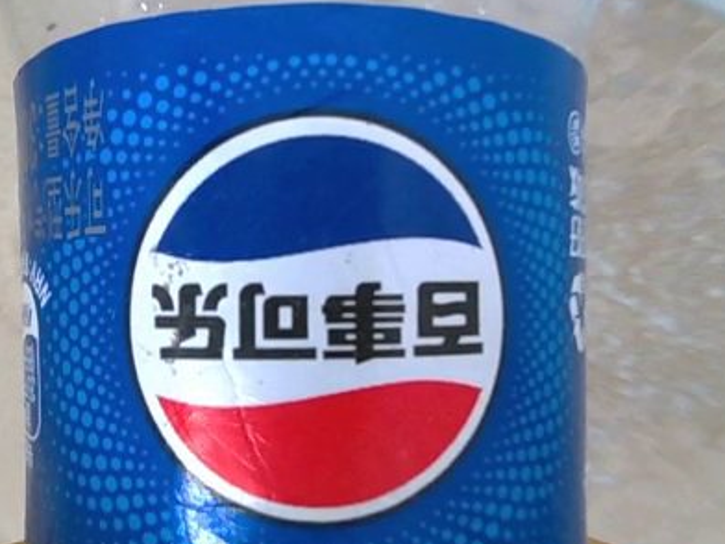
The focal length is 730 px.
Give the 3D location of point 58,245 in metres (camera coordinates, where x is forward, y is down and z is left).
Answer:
(0.059, -0.002, 0.025)

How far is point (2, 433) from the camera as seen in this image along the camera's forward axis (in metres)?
0.189

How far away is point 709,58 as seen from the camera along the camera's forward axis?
241 mm

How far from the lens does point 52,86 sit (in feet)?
0.192

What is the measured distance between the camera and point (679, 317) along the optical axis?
0.214m

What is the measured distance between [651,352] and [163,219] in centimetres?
18.5

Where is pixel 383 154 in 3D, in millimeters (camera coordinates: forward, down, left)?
(53, -8, -1)

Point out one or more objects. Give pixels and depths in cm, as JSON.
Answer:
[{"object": "sharply rendered Pepsi bottle", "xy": [298, 306], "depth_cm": 5.1}]

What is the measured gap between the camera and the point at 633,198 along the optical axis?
224 mm

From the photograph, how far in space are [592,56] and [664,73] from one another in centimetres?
2.3

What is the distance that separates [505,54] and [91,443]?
0.044m

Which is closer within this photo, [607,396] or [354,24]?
[354,24]

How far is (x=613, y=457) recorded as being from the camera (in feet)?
0.657

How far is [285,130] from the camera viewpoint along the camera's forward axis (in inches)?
2.09

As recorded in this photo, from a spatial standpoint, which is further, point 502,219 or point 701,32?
point 701,32

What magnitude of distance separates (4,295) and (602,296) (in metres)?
0.171

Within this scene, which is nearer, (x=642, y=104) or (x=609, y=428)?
(x=609, y=428)

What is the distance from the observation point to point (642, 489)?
0.199m
